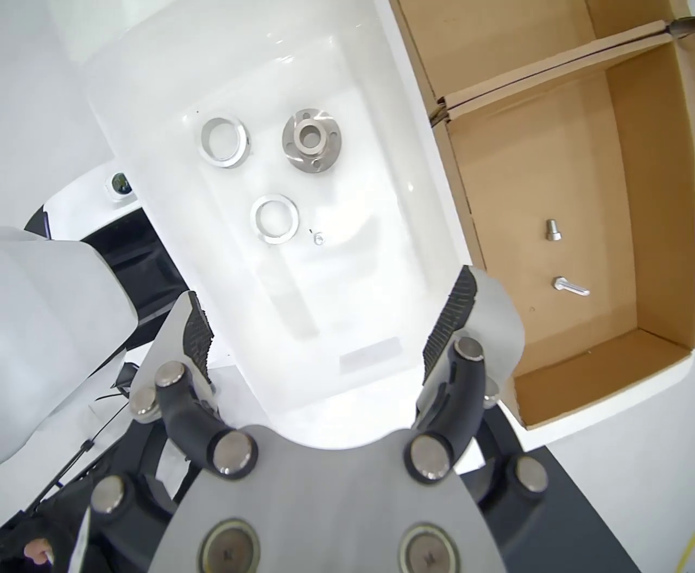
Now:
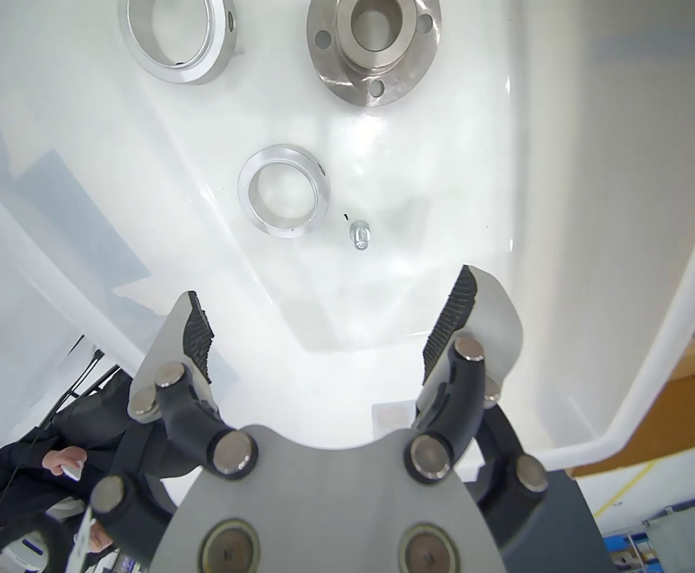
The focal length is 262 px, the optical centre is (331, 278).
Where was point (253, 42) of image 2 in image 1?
[258, 148]
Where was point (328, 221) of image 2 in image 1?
[300, 232]
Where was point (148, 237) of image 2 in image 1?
[190, 255]
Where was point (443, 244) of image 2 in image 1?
[371, 243]
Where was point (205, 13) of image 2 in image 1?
[236, 137]
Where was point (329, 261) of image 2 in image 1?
[303, 261]
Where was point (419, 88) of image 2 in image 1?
[338, 162]
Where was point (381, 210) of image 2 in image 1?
[330, 225]
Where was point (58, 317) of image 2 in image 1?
[105, 329]
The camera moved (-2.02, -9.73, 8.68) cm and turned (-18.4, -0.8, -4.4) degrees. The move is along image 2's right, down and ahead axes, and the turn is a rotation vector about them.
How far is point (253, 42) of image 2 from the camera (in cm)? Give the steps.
Match in image 1: (258, 148)
Lens distortion: too large to triangulate
Depth ≈ 11.3 cm
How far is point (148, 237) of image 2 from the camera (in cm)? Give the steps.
Match in image 1: (190, 255)
Lens distortion: small
Corrected for the turn = (190, 255) rotated by (18.4, 0.8, 4.4) degrees = (188, 153)
Parallax in y = 153 − 237 = -84 px
Pixels from centre = 153 − 278 = -125 px
Depth = (focal length × move down − pixels from centre × move ahead) ÷ parallax = (262 × (-9.73) − (-125) × 8.68) ÷ (-84) = (-2549.26 − (-1085)) ÷ (-84) = -1464.26 ÷ (-84) = 17.4 cm
